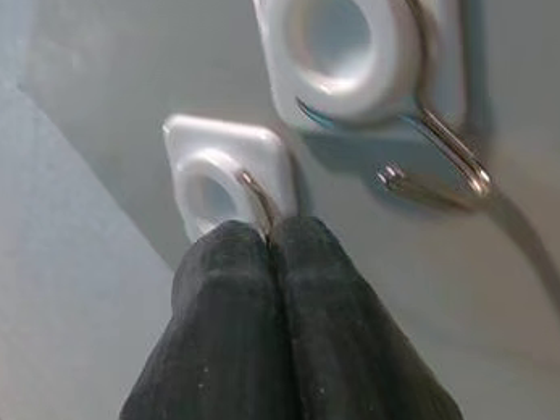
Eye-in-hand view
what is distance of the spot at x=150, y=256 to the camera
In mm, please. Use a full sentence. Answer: Measured from the camera, the spot at x=150, y=256 is 215 millimetres away.
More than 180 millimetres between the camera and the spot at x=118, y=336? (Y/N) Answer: Y.
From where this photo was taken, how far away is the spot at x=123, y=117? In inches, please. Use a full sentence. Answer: From the viewpoint of this photo, the spot at x=123, y=117 is 7.5 inches away.
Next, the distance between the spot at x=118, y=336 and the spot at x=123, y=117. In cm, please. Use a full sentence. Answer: The distance from the spot at x=118, y=336 to the spot at x=123, y=117 is 11.2 centimetres.
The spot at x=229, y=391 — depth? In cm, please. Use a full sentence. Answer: Measured from the camera, the spot at x=229, y=391 is 6.1 centimetres away.
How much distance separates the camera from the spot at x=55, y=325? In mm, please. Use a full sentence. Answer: The spot at x=55, y=325 appears at a camera distance of 318 millimetres.
